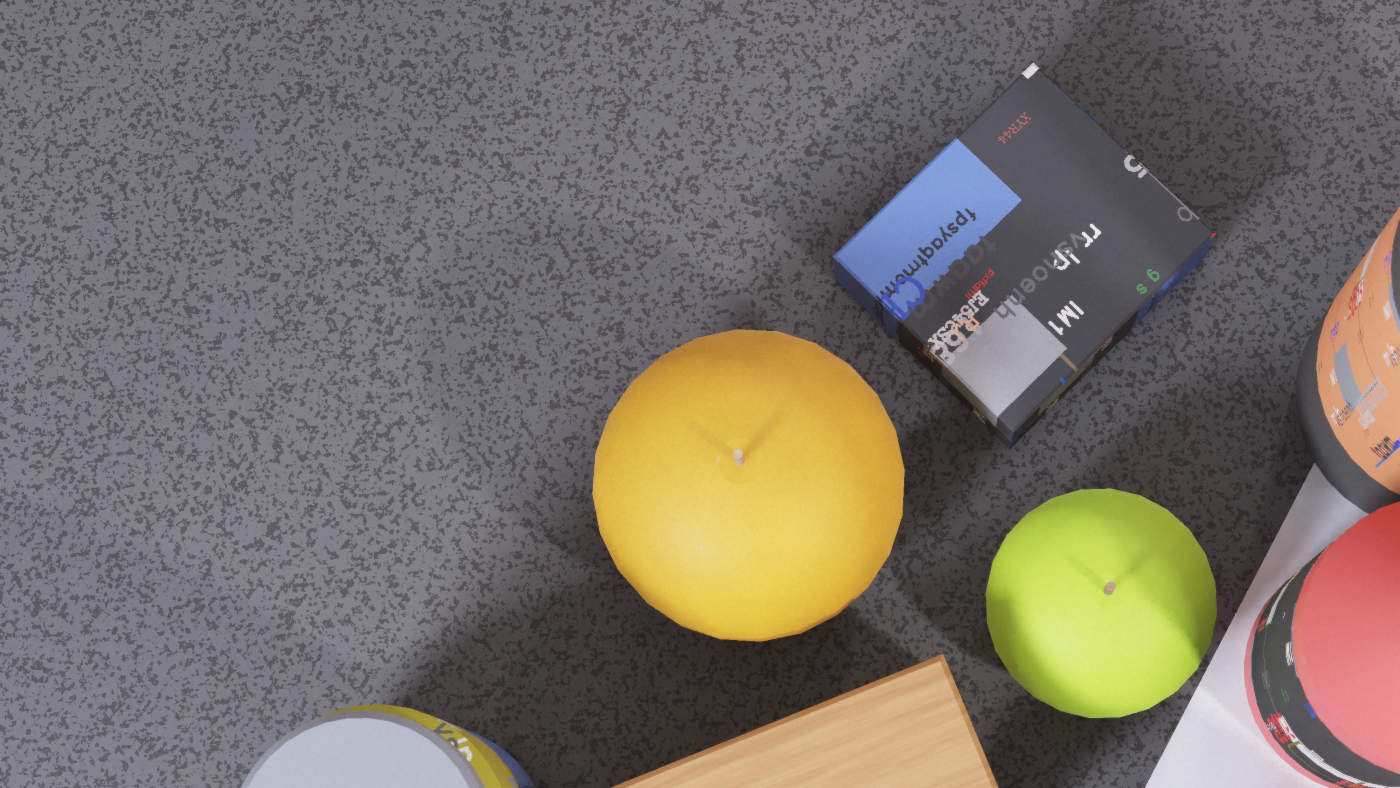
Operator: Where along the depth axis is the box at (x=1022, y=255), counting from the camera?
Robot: Estimated at 73.0 centimeters.
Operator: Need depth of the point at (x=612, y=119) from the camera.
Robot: Estimated at 77.7 centimeters.
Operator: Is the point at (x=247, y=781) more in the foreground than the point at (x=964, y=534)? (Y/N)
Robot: Y.
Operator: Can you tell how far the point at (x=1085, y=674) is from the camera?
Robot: Looks like 68.7 centimeters.
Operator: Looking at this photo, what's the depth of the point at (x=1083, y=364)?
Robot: 72.5 centimeters from the camera.
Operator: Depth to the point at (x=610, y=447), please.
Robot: Depth: 69.7 centimeters.
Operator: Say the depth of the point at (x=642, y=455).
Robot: The point at (x=642, y=455) sits about 68.5 centimeters away.
